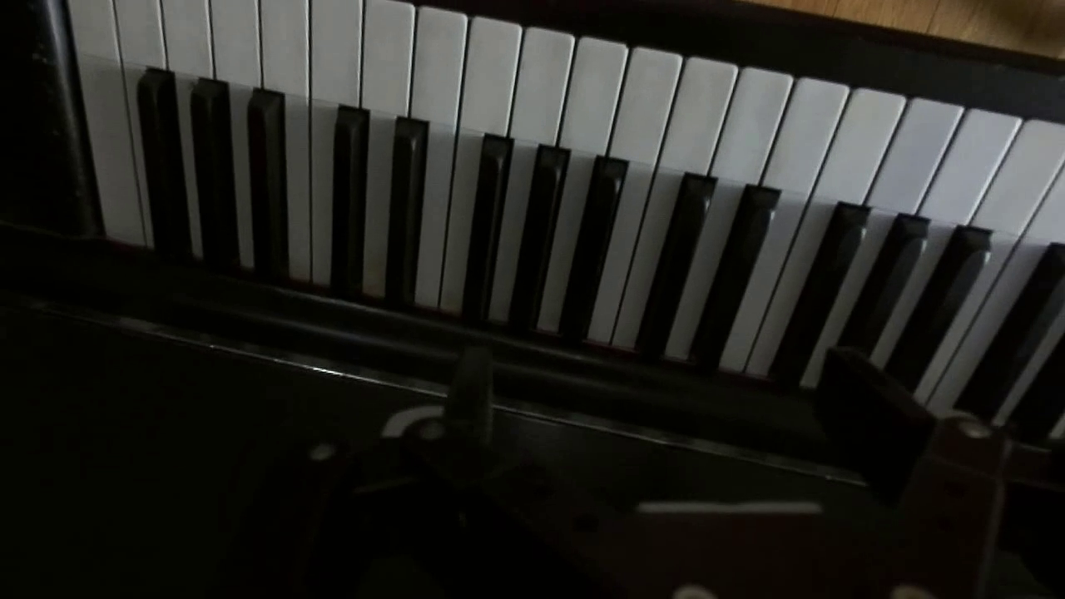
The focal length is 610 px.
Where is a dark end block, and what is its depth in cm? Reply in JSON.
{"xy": [42, 125], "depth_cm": 30.0}
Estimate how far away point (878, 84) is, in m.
0.259
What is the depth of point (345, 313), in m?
0.314
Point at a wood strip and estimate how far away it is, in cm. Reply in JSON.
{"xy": [250, 311], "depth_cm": 30.8}
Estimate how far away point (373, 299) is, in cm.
32.3
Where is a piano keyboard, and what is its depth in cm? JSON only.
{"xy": [491, 100], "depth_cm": 27.6}
